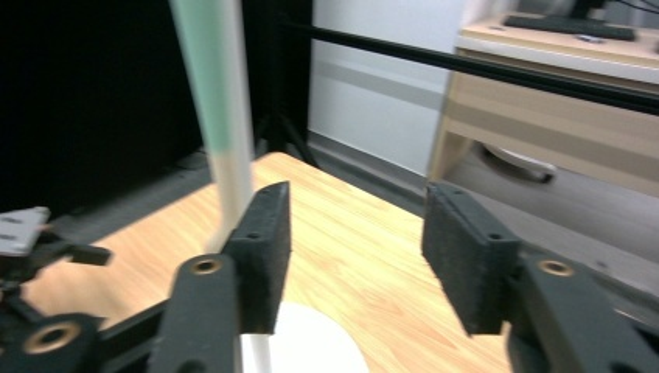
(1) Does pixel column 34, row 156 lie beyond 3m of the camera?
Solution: Nope
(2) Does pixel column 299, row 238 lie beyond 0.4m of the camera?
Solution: Yep
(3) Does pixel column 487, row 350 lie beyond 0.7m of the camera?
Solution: Nope
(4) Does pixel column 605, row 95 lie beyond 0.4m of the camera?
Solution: Yep
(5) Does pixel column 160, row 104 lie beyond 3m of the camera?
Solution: Nope
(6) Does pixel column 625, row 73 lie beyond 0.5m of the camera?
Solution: Yep
